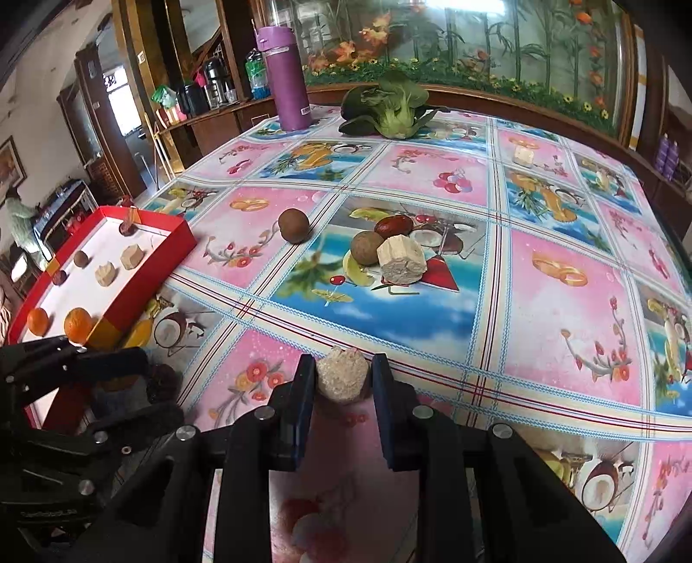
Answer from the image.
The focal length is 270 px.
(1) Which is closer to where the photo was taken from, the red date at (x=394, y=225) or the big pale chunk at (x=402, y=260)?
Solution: The big pale chunk.
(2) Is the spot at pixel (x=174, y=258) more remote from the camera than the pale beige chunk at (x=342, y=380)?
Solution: Yes.
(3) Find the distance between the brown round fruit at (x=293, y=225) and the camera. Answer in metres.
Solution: 0.187m.
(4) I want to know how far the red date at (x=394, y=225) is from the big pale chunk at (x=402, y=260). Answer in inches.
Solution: 1.7in.
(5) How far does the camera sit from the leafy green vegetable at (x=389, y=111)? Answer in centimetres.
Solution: 29.2cm.
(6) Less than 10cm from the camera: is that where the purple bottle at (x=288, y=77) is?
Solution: No.
